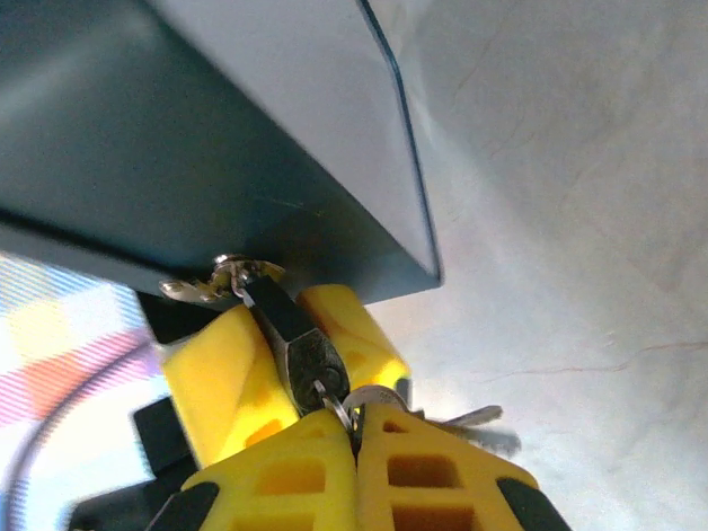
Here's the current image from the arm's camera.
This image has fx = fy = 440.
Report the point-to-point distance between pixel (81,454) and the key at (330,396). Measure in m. About 0.798 metres.
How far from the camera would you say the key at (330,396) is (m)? Maybe 0.097 metres.
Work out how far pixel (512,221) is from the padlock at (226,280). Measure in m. Somewhere around 0.118 metres.
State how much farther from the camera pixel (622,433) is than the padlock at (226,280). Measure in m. Roughly 0.033 metres farther from the camera.
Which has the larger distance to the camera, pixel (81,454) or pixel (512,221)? Pixel (81,454) is further away.
